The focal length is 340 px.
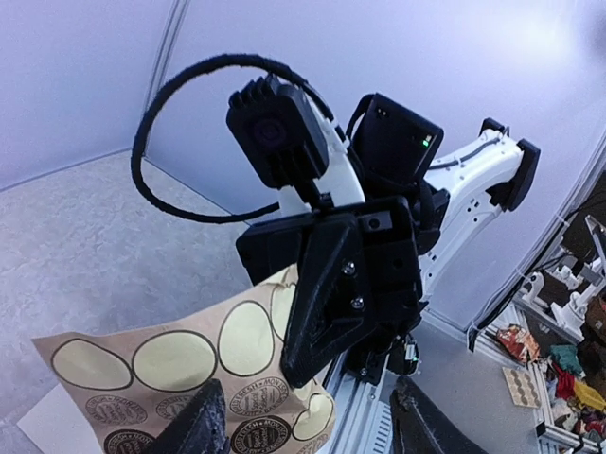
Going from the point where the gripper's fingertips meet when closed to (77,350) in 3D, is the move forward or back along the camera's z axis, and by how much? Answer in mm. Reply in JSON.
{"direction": "back", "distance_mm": 18}

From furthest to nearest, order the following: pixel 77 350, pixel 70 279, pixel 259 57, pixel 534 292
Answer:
pixel 534 292 → pixel 70 279 → pixel 259 57 → pixel 77 350

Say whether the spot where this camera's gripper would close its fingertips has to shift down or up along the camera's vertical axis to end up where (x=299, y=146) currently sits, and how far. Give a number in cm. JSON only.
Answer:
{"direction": "up", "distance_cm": 8.7}

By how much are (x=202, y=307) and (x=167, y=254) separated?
0.131m

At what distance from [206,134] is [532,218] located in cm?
79.5

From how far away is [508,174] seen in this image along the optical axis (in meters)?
0.369

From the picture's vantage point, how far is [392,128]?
21.9 cm

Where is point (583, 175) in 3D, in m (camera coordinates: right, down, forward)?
(0.581, -0.108, 0.519)

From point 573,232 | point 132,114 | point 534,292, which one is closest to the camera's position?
point 573,232

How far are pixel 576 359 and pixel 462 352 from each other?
8.272ft

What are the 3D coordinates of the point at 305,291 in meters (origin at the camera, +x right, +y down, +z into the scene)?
(0.000, 0.026, 0.136)

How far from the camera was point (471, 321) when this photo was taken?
730mm

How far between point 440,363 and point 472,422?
0.475 feet

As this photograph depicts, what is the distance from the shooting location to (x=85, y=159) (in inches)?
27.99

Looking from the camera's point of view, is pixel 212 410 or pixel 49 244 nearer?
pixel 212 410

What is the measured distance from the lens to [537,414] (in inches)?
22.02

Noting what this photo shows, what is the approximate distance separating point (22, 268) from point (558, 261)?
101.8 cm

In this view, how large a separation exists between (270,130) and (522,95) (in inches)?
24.72

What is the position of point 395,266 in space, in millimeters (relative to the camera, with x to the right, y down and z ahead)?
(49, 21, 175)

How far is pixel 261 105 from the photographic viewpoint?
0.133m

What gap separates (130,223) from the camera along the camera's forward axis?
1.939 feet

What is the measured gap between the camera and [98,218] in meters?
0.557

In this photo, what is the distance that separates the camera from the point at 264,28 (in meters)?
0.659

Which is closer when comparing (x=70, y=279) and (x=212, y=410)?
(x=212, y=410)

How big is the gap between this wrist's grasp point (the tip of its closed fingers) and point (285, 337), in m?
0.031

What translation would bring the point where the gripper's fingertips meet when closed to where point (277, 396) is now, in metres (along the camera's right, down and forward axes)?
(-0.011, 0.014, 0.023)

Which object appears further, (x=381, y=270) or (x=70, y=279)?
(x=70, y=279)
